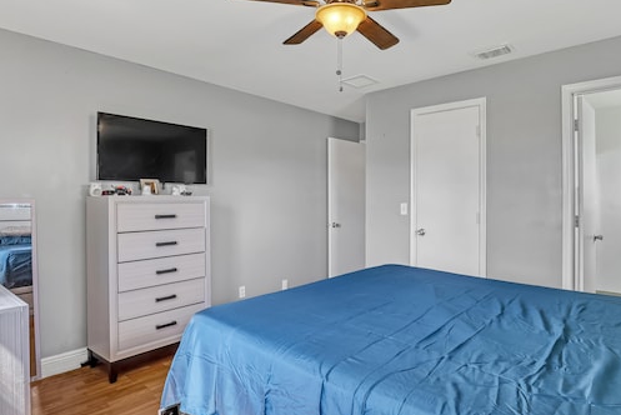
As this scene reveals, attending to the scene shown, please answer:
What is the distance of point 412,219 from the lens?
3.60m

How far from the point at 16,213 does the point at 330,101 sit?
2.99 metres

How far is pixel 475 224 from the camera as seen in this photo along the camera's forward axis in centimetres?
322

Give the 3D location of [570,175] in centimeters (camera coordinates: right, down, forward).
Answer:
(193, -24, 271)

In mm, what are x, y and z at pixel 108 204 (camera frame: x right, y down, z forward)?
(-1348, -23, 2663)

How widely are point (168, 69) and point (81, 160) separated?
1039 mm

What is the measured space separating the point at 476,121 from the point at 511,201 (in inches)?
29.3

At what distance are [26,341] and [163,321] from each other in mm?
1582

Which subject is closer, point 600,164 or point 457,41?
point 457,41

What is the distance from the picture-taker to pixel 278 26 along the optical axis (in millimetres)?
2490

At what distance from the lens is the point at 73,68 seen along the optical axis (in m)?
2.91

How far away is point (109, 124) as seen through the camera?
3018mm

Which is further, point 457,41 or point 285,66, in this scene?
point 285,66

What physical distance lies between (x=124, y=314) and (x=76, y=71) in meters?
1.80

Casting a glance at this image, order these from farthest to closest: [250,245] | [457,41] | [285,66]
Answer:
1. [250,245]
2. [285,66]
3. [457,41]

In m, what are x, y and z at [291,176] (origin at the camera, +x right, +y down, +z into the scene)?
(-0.21, -0.36, 4.49)

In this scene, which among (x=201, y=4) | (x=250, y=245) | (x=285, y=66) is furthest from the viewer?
(x=250, y=245)

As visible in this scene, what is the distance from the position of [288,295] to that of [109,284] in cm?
153

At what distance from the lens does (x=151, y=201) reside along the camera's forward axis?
9.38 feet

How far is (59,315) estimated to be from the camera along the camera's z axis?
9.44ft

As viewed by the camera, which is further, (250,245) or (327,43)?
(250,245)

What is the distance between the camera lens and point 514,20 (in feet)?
7.58

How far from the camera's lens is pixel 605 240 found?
14.4ft
